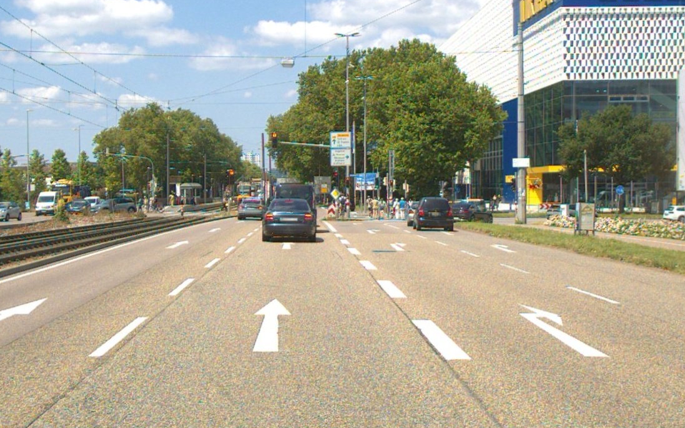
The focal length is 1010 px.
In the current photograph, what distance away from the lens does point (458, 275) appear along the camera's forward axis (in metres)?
19.7

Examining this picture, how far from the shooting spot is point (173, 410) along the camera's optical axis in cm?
713

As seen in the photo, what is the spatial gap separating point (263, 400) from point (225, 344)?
2851 mm

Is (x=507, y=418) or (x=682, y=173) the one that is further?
(x=682, y=173)

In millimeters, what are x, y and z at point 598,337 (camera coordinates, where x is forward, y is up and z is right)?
(11143, -1288, 2802)

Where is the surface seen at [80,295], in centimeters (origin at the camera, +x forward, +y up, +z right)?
(1539, -120, -403)

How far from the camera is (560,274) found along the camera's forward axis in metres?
20.7

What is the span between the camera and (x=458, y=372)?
8.78 metres

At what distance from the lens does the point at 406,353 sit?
9.77 meters

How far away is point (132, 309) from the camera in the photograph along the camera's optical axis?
44.4 feet

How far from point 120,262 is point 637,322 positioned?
1325 cm

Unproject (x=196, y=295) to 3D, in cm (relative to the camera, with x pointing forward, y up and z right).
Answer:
(1530, -118, -222)

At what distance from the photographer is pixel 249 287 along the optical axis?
16583mm

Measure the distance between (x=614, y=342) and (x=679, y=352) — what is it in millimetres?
744

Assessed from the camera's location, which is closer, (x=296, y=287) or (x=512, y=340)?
(x=512, y=340)

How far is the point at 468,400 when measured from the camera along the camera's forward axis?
24.8 ft

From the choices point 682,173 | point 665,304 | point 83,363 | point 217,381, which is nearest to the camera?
point 217,381

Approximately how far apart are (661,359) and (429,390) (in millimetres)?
2986

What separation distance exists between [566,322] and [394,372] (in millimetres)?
4419

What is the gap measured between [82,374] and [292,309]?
525cm

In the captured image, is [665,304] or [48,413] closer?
[48,413]

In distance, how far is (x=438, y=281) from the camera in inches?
721

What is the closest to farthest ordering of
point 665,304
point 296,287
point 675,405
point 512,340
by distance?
1. point 675,405
2. point 512,340
3. point 665,304
4. point 296,287
